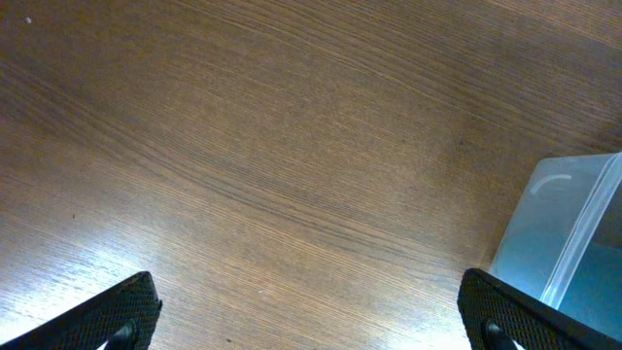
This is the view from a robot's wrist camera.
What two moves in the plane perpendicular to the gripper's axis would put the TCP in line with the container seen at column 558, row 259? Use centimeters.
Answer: 16.5 right, 6.9 down
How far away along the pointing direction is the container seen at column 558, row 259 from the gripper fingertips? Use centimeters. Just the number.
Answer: 9.2
